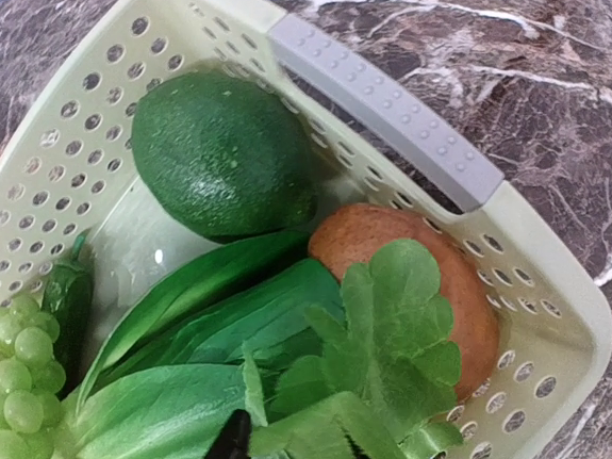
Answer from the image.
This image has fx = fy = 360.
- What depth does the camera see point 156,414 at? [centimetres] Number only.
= 11.0
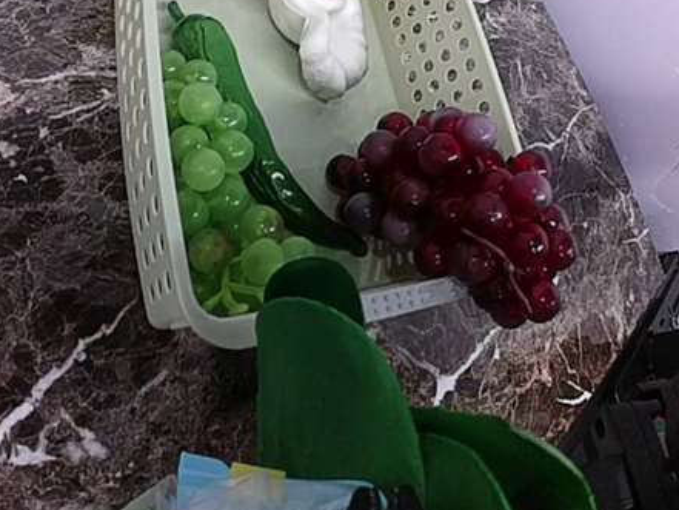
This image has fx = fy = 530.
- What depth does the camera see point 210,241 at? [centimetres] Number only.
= 20.7
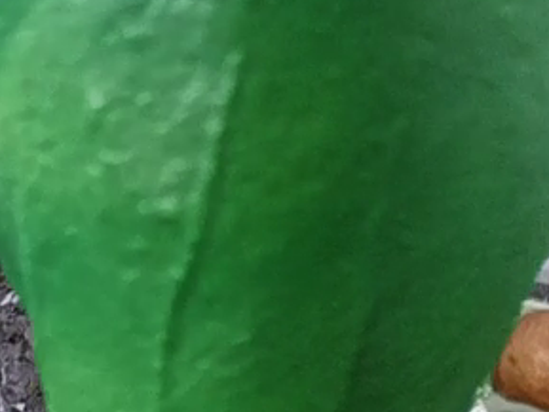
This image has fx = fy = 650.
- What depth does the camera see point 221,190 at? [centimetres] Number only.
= 5.1
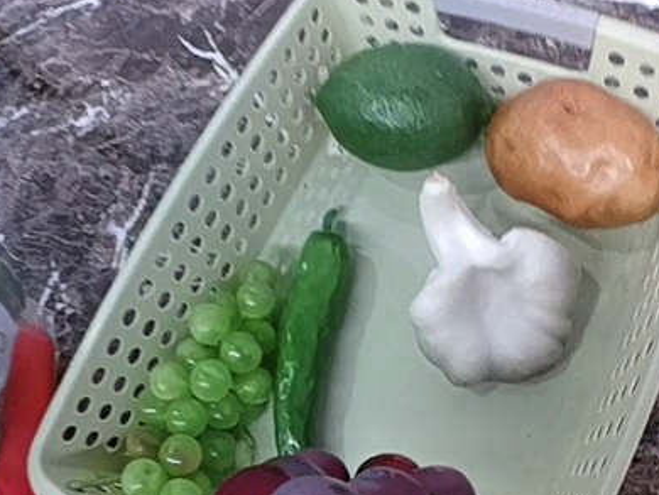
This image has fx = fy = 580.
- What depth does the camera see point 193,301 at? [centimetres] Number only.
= 27.6
